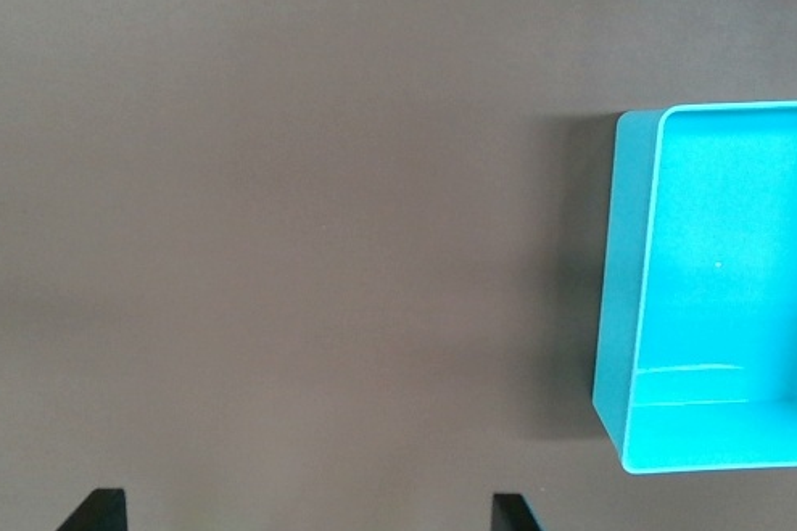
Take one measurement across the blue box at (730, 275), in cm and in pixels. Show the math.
Actual span ≈ 32.6 cm
Edges: (730, 105), (730, 467)
Apparent span = 467 − 105 = 362 px
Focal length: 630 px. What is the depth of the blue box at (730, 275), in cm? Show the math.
Depth = focal length × actual span / apparent span = 630 × 32.6 / 362 = 56.7 cm
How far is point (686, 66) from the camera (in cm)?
54.8
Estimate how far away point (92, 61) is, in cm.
54.1
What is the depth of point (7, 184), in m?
0.573
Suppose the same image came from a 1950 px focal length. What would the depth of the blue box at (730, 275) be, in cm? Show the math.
Depth = focal length × actual span / apparent span = 1950 × 32.6 / 362 = 175.6 cm
